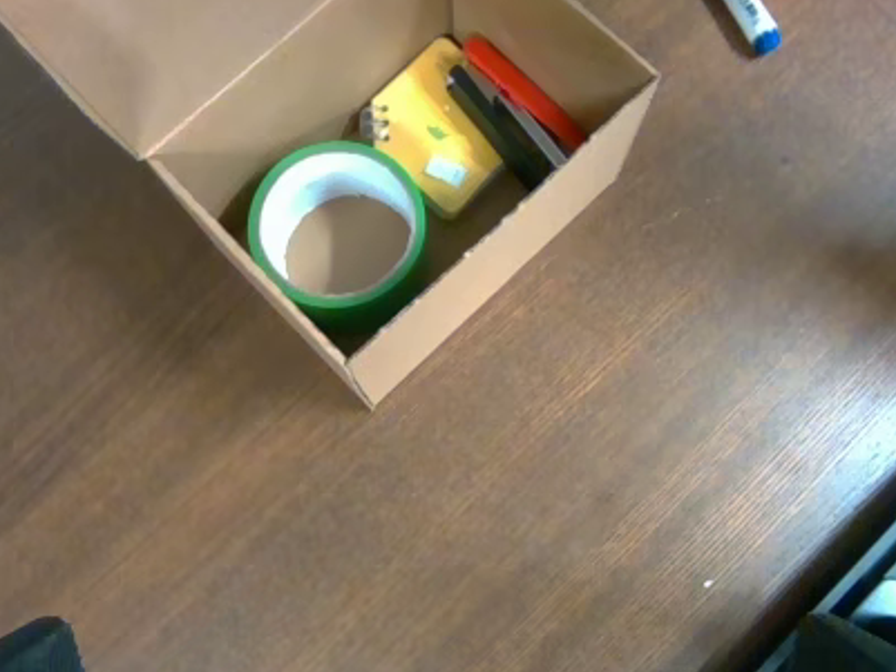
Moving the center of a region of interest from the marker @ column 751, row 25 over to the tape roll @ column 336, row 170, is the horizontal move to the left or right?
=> left
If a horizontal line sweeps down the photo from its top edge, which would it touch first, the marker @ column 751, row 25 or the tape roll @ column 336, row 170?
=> the marker
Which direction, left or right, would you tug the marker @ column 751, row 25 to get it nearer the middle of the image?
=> left
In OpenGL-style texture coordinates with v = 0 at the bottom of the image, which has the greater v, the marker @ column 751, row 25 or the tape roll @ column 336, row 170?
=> the marker
